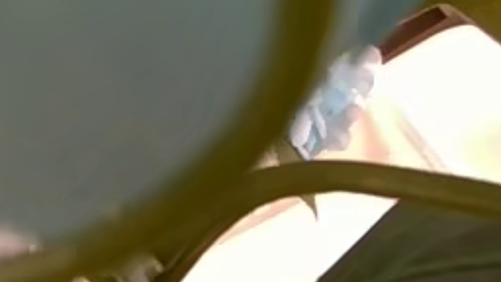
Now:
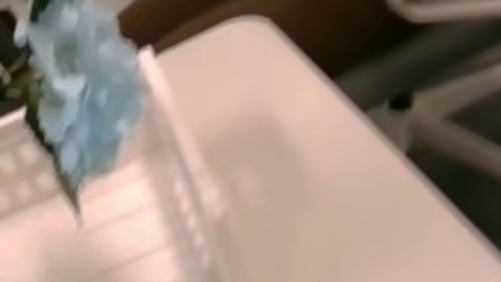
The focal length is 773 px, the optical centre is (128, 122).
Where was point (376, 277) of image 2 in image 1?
out of view
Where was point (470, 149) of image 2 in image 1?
out of view
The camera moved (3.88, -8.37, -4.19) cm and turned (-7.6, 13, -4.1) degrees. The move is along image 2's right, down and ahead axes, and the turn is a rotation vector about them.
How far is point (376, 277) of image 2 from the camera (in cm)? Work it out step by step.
Match in image 1: out of view, so can't triangulate
Estimated depth ≈ 60.6 cm
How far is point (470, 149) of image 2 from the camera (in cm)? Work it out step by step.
Match in image 1: out of view, so can't triangulate
Estimated depth ≈ 147.7 cm
